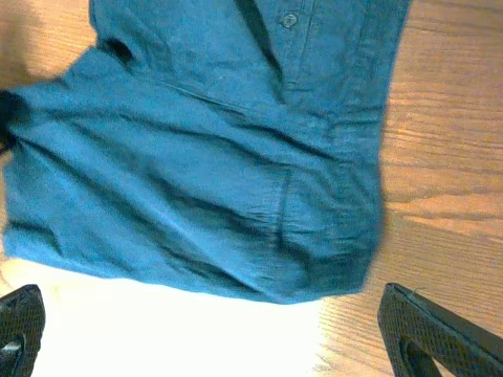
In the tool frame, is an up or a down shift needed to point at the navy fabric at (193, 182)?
down
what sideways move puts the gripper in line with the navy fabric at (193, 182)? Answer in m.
0.022 to the left
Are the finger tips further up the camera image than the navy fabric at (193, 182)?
nope
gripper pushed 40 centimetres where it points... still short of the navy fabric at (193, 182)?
nope
